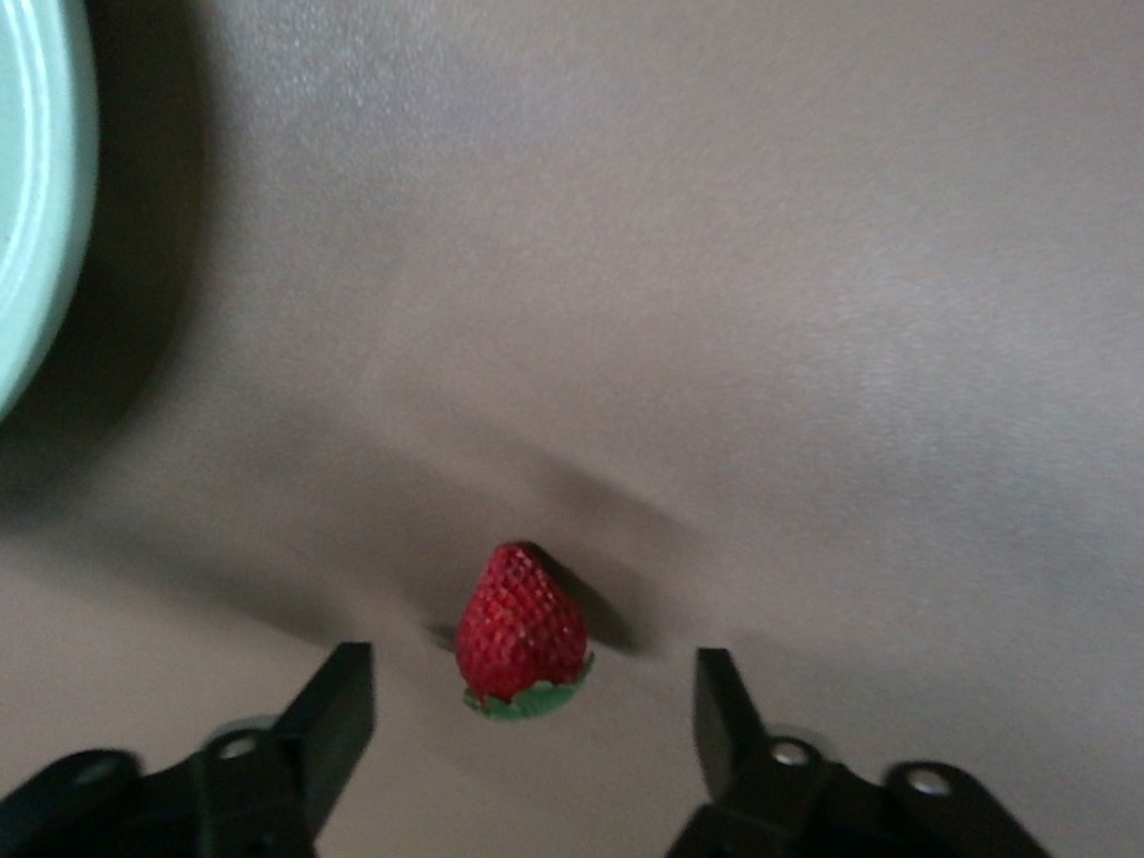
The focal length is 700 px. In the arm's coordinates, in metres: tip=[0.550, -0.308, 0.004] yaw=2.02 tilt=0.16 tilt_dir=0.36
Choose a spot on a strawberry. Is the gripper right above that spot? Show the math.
Strawberry: pixel (521, 630)
Going straight down, the gripper lands at: (534, 698)
Offset right in the image: about -0.002 m
Offset up in the image: about 0.024 m
Image right, in the arm's axes = (cos(yaw), sin(yaw)) = (cos(2.02), sin(2.02)) = (-0.434, 0.901)
Image up, in the arm's axes = (-sin(yaw), cos(yaw)) = (-0.901, -0.434)
Move = offset right * image right + offset up * image up = -0.002 * (-0.434, 0.901) + 0.024 * (-0.901, -0.434) = (-0.021, -0.012) m
Goal = tip + move = (0.550, -0.308) + (-0.021, -0.012) = (0.529, -0.320) m
Length of the move = sqrt((-0.021)^2 + (-0.012)^2) = 0.024 m
Lined up (within 0.02 m)? 0.024 >= 0.02, so no
